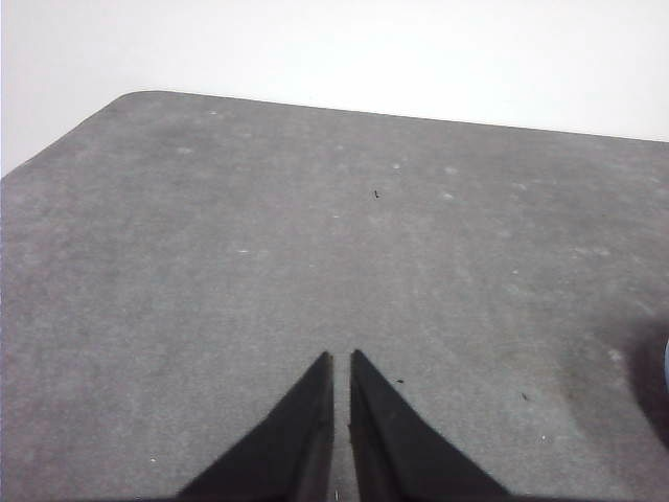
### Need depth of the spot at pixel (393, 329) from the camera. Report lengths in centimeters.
~31.4 centimetres

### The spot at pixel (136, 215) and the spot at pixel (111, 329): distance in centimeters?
~14.3 centimetres

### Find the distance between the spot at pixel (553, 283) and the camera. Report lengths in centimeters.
~38.1 centimetres

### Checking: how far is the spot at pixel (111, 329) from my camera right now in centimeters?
~28.8 centimetres

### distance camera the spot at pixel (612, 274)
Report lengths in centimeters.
~40.4 centimetres

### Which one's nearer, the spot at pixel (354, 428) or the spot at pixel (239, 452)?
The spot at pixel (239, 452)

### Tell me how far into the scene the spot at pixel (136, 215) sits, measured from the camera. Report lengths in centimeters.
~40.3 centimetres

